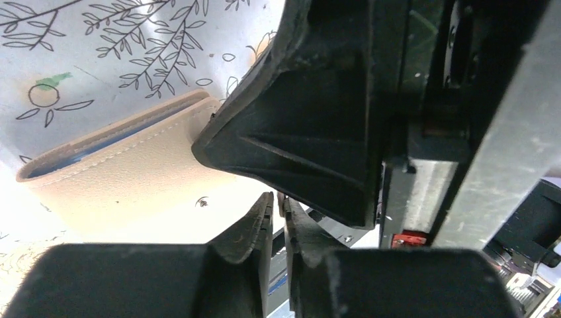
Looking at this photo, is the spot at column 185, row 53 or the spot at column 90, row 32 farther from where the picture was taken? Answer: The spot at column 185, row 53
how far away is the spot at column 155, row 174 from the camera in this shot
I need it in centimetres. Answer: 12.2 centimetres
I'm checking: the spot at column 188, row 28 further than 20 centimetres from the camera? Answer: Nope
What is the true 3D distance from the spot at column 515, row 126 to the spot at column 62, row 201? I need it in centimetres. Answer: 13.3 centimetres
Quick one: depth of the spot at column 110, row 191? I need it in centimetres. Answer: 11.3 centimetres
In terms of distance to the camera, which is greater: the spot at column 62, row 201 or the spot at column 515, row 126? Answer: The spot at column 62, row 201
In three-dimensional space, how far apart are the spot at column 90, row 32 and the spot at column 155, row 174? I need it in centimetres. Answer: 5.7 centimetres
